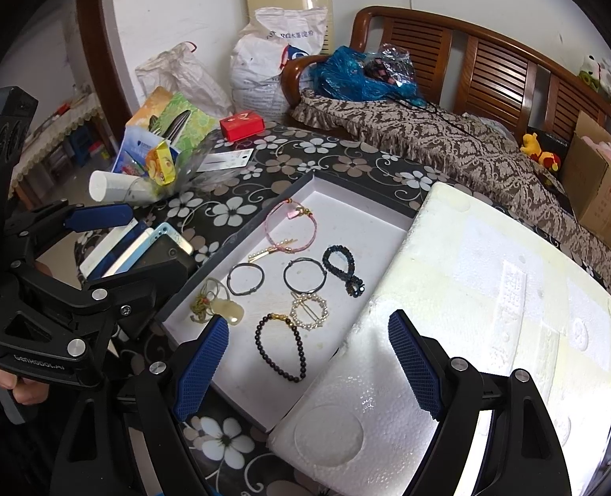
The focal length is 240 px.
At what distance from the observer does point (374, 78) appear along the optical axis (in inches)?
36.73

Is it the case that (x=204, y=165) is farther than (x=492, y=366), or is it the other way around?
(x=204, y=165)

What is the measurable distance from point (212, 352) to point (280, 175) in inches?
14.55

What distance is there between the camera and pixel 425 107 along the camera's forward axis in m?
0.93

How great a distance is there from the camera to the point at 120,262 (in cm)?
27.9

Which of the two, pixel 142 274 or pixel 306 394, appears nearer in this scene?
pixel 142 274

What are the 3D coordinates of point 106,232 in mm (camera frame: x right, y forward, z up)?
(-405, 376, 34)

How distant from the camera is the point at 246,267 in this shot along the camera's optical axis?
29.8 cm

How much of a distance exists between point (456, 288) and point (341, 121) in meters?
0.84

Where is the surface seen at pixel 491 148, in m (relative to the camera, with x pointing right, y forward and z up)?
(0.731, 0.698, 0.401)

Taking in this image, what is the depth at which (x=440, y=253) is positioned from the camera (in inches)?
7.06

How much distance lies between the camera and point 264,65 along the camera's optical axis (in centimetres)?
80.5

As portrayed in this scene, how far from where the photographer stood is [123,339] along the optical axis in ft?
0.79

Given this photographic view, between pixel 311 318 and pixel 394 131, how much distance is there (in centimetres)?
72.4

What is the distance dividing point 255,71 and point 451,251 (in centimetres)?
101.5

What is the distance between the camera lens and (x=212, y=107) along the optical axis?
99.0cm

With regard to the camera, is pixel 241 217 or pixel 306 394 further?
pixel 241 217

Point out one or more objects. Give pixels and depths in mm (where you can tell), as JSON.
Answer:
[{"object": "shallow white-lined box", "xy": [361, 225], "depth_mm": 326}, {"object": "white foam slab", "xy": [488, 308], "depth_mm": 144}, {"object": "pearl ring clip", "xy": [310, 311]}, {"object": "dark bead bracelet", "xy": [280, 348]}, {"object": "pink cord bracelet", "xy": [291, 229]}]
